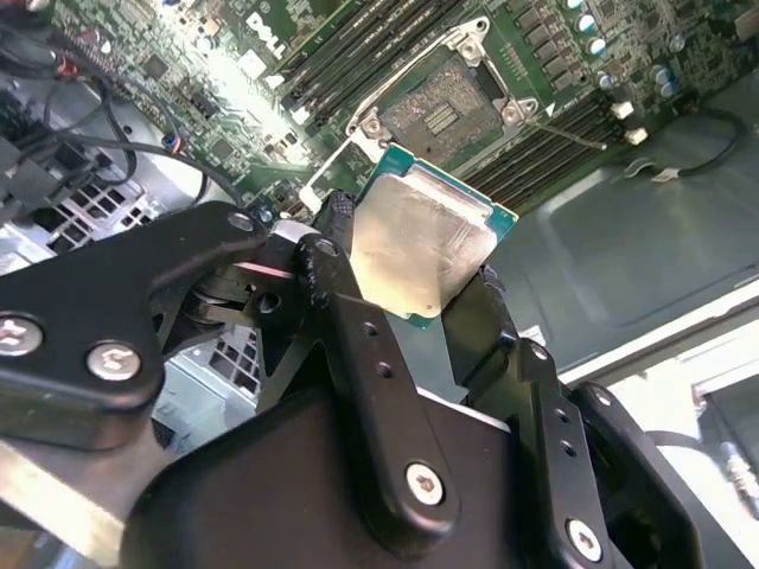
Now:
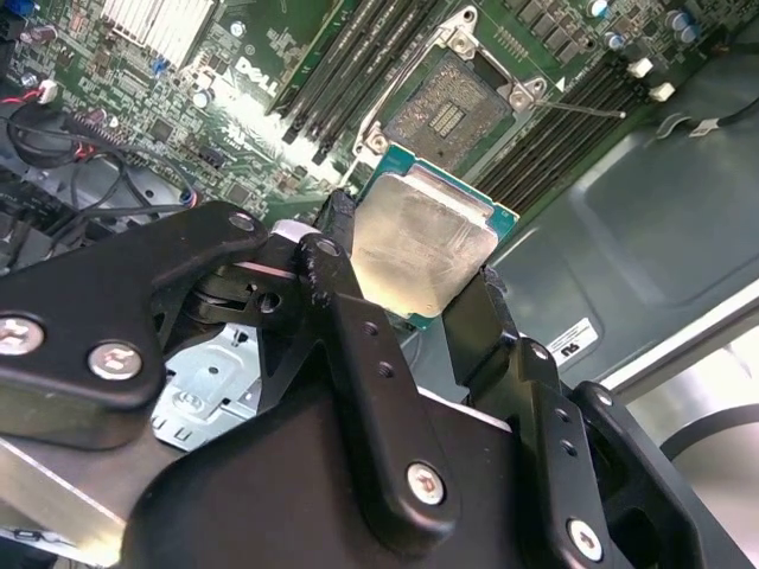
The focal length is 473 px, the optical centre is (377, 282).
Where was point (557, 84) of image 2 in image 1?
[547, 108]
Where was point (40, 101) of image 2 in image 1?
[29, 7]
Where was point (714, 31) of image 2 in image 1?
[688, 92]
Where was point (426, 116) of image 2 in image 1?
[422, 111]
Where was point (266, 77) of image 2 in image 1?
[275, 38]
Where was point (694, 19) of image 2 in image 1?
[674, 77]
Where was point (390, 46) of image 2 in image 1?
[403, 37]
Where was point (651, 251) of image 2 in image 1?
[604, 275]
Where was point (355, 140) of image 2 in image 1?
[350, 119]
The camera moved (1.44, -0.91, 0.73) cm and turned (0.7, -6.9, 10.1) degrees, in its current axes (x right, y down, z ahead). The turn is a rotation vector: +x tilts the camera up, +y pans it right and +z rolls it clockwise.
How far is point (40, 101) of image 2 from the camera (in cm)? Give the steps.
In image 1: (29, 7)
Lens distortion: small
Without the rotation = (29, 7) rotated by (-0.7, 6.9, -10.1) degrees = (74, 91)
Disparity in x = 74 - 40 = 34 px
Pixels from centre = 74 - 377 = -303 px
Depth = (focal length × move right - pixels from centre × move ahead) / disparity = (473 × 1.44 - (-303) × 0.73) / 34 = (681.12 - (-221.19)) / 34 = 902.31 / 34 = 26.5 cm
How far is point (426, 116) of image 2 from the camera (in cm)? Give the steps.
In image 1: (422, 111)
Lens distortion: small
Without the rotation = (422, 111) rotated by (-0.7, 6.9, -10.1) degrees = (449, 105)
Disparity in x = 449 - 426 = 23 px
Pixels from centre = 449 - 377 = 72 px
Depth = (focal length × move right - pixels from centre × move ahead) / disparity = (473 × 1.44 - 72 × 0.73) / 23 = (681.12 - 52.56) / 23 = 628.56 / 23 = 27.3 cm
